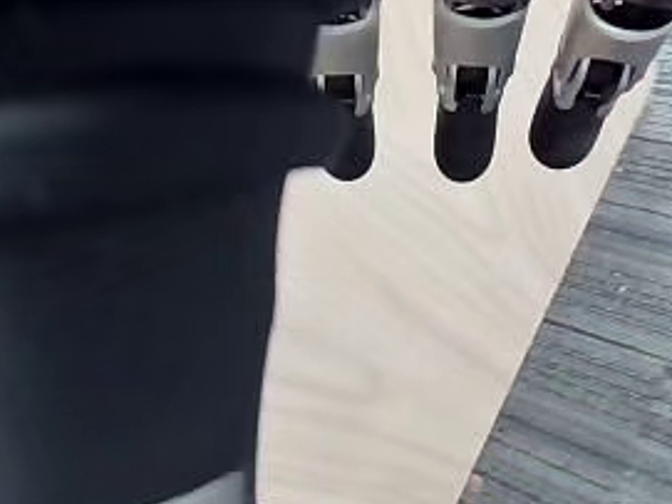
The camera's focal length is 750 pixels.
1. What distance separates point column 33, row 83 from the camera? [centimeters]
4.8 centimeters.
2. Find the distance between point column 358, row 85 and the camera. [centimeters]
15.5 centimeters.
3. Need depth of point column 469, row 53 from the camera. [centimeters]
15.8 centimeters.
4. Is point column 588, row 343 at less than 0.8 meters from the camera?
Yes.
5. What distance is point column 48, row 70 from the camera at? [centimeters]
4.8 centimeters.
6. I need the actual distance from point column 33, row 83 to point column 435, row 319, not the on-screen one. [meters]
0.460 meters.
